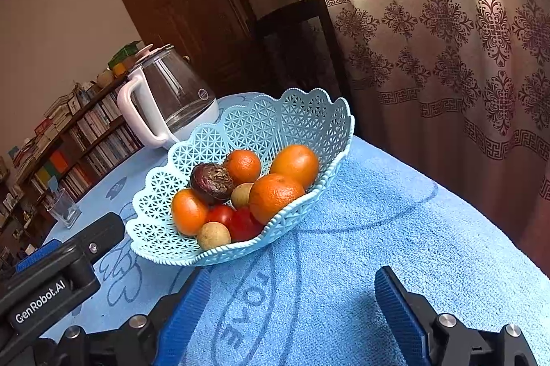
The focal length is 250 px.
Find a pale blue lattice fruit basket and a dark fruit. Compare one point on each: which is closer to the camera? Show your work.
Pale blue lattice fruit basket: pixel (262, 125), depth ≈ 28.0 cm
Dark fruit: pixel (212, 184), depth ≈ 19.8 cm
Depths: 19.8 < 28.0
Closer: dark fruit
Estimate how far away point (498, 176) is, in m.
0.467
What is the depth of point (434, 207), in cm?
14.9
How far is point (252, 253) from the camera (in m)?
0.187
